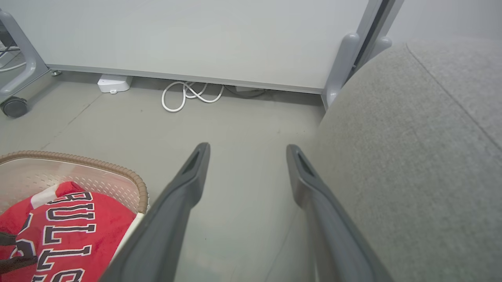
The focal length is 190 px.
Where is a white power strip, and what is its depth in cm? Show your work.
Position in the image: (114, 83)
Opposite edges: (97, 83), (129, 85)
Apparent span = sqrt((129 - 97)^2 + (85 - 83)^2) = 32 px
Physical span ≈ 10.3 cm
Distance = focal length * physical span / apparent span = 190 * 10.3 / 32 = 61.2 cm
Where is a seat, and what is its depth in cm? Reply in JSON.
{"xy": [411, 137], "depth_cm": 13.6}
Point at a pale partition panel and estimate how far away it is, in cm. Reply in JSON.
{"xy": [196, 35], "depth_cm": 50.0}
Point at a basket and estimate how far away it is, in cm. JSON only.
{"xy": [129, 176], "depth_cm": 27.7}
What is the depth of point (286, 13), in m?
0.439
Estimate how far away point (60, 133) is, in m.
0.519
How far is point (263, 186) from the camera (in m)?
0.448
